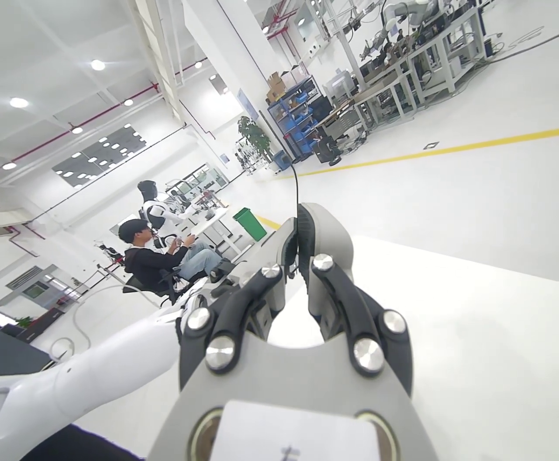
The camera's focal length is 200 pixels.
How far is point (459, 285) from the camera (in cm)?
33.9
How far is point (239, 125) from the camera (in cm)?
530.5
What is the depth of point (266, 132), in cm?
511.5
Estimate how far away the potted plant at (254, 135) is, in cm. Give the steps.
True size ≈ 121.0 cm
Opposite edges: (239, 119), (270, 152)
Apparent size = √((270 - 239)² + (152 - 119)²) = 45 px
Depth = focal length · true size / apparent size = 200 · 121.0 / 45 = 537.8 cm
